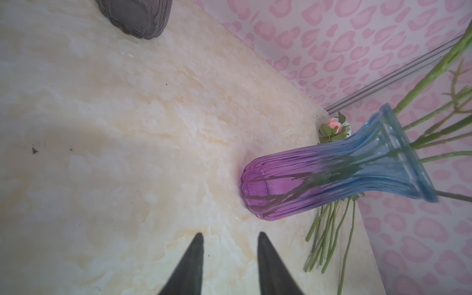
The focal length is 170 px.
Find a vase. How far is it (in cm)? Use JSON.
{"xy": [290, 181], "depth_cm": 23.4}
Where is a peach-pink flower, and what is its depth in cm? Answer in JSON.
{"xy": [333, 123], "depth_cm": 61.7}
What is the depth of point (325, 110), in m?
0.853
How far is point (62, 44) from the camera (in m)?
0.202
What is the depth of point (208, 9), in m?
0.460
